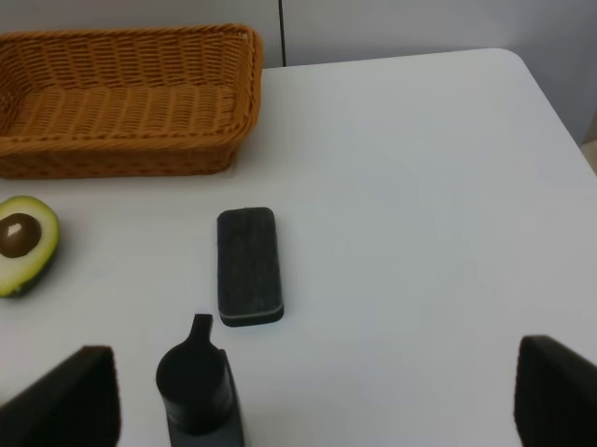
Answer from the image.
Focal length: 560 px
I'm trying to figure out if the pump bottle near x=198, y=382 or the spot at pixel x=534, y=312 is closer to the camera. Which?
The pump bottle near x=198, y=382
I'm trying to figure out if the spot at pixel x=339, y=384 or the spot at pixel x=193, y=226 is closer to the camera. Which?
The spot at pixel x=339, y=384
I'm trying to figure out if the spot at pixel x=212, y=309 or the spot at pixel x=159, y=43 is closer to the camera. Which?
The spot at pixel x=212, y=309
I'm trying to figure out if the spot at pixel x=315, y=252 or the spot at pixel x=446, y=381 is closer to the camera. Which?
The spot at pixel x=446, y=381
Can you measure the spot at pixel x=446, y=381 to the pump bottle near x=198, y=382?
20.6 centimeters
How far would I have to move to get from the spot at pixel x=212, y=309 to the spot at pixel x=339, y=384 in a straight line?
11.5 centimeters
